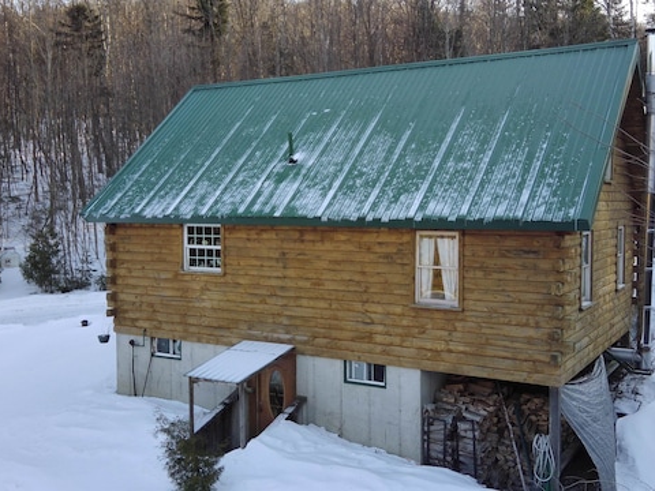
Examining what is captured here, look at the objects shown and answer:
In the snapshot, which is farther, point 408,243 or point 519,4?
point 519,4

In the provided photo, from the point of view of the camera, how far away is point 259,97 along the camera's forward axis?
15683 millimetres

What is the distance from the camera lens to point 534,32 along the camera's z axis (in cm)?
3510

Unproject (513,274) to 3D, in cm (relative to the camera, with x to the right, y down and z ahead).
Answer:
(298, 47, 986)

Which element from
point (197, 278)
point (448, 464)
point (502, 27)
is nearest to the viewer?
point (448, 464)

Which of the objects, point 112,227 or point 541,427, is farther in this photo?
point 112,227

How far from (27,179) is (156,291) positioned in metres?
30.0

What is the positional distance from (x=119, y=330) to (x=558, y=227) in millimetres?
9851

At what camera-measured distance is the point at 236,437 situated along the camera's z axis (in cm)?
1199

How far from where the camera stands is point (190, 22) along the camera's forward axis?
133 ft

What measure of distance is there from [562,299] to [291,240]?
16.6 ft

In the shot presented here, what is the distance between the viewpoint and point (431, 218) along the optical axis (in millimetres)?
10076

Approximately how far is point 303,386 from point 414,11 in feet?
97.4

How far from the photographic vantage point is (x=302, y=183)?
1218 cm

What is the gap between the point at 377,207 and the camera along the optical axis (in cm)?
1080

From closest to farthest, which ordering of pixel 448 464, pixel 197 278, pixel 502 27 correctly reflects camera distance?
pixel 448 464 < pixel 197 278 < pixel 502 27

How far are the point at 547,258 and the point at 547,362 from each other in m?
1.62

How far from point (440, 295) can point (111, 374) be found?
9135 mm

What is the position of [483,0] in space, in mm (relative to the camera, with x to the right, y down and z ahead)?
(9411, -14749, 37211)

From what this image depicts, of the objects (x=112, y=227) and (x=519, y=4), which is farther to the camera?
(x=519, y=4)

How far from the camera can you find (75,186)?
1398 inches

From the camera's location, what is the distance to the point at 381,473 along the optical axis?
957cm

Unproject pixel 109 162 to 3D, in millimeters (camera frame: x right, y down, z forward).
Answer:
(-12643, -4810, 37251)
